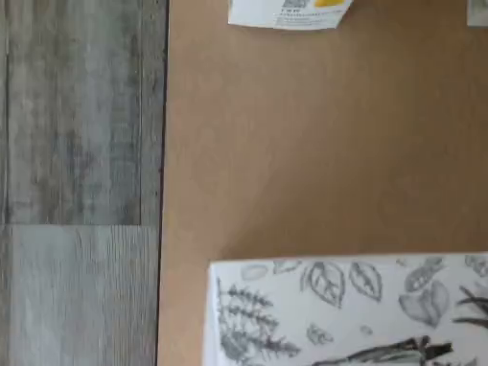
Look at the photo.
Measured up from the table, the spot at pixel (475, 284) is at 0.184 m.
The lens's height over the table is 0.301 m.
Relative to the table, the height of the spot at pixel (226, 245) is 0.000 m.
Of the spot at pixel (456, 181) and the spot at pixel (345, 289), the spot at pixel (345, 289) is higher.
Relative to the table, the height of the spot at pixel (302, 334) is 0.184 m.
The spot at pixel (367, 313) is 0.184 m above the table.
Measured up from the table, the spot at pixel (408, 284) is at 0.184 m.
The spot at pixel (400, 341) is 0.185 m above the table.
